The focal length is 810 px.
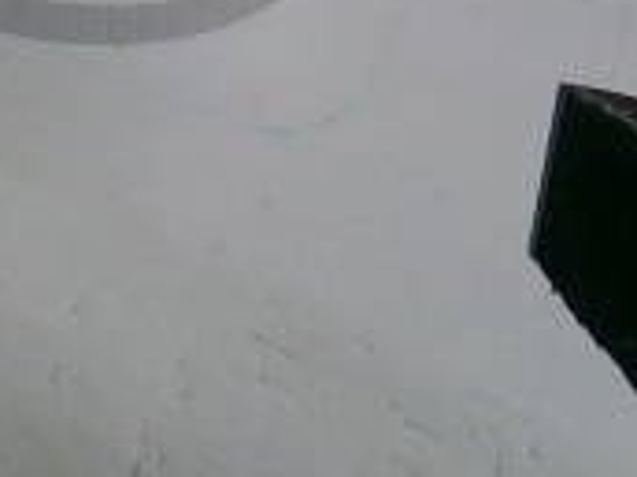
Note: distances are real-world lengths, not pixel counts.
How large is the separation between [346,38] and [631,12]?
0.117 meters

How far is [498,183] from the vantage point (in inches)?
9.54

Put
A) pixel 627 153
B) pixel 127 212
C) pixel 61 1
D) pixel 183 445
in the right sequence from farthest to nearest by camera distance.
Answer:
pixel 61 1 > pixel 127 212 > pixel 183 445 > pixel 627 153

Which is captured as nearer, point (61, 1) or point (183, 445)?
point (183, 445)

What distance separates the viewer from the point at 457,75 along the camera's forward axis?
27.3 centimetres

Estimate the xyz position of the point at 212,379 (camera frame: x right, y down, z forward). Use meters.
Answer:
(-0.024, 0.031, 0.181)

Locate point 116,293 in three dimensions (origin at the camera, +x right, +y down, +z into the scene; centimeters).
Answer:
(-4.8, 1.3, 18.9)

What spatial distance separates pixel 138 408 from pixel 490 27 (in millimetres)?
194

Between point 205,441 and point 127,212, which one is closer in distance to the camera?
point 205,441

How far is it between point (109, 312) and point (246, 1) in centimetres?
13.0

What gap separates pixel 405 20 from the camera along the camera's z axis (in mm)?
288

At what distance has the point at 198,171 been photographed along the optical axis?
0.720 ft

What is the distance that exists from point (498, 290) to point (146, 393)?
9.4cm

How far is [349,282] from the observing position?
0.207 m

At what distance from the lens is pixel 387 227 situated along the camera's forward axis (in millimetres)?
222

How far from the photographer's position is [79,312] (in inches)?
7.20

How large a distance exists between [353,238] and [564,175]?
0.109 metres

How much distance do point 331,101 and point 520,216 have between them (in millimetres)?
64

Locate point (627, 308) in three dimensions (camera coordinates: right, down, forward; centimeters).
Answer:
(3.5, 0.8, 10.1)

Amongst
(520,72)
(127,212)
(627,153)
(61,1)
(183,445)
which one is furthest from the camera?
(520,72)

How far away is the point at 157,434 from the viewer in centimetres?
17.0

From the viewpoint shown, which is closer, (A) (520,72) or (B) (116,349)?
(B) (116,349)

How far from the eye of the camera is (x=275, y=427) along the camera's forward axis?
0.178 metres
